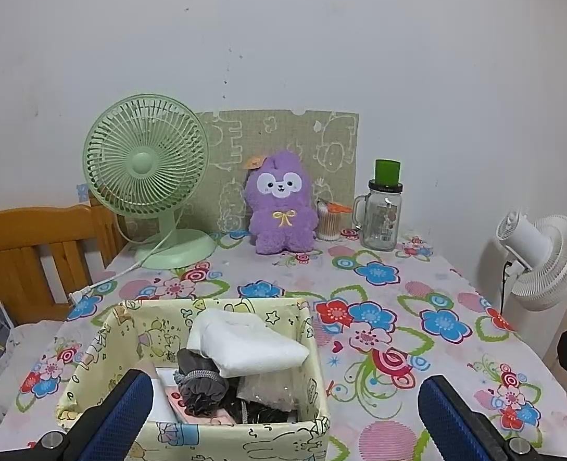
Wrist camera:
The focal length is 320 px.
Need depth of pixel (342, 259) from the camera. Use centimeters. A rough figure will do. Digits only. 62
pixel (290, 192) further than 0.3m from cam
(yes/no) yes
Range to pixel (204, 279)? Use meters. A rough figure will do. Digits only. 0.55
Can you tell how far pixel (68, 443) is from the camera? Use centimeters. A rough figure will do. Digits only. 6
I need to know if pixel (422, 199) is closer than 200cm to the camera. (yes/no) yes
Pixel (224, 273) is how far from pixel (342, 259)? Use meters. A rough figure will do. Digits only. 0.23
